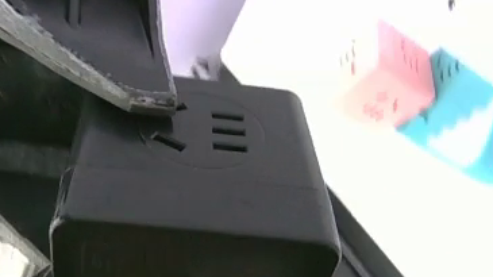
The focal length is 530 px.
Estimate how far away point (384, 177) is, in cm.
46.2
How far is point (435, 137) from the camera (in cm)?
37.1
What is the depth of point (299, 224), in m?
0.103
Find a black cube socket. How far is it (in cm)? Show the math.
Location: (196, 241)
Edges: (55, 220), (338, 241)
Span in the image = sqrt((338 - 55)**2 + (241 - 220)**2) = 284 px
Real span ~ 5.4 cm
Depth = focal length * real span / span in the image = 530 * 5.4 / 284 = 10.1 cm
